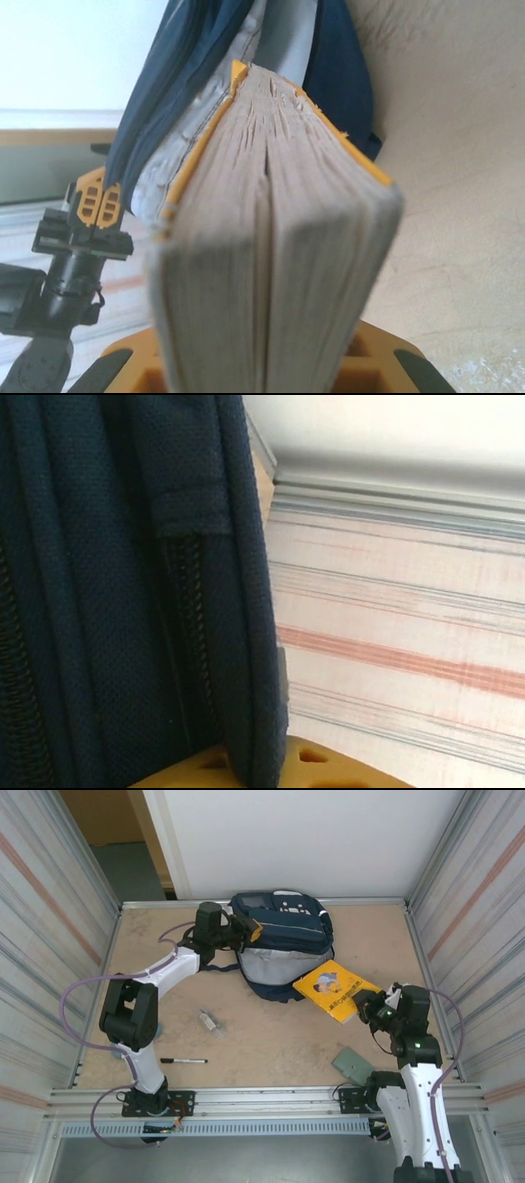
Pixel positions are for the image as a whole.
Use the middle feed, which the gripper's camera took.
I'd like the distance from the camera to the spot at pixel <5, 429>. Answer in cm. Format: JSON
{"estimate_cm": 7.2}

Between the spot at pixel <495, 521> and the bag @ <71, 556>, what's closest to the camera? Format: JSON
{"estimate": "bag @ <71, 556>"}

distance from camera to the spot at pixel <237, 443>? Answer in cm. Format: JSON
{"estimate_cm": 6.8}

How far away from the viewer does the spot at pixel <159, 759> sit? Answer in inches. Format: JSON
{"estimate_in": 3.3}

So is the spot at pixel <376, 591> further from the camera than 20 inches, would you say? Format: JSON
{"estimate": true}

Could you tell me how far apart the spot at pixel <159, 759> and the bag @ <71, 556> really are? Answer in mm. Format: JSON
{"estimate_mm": 41}

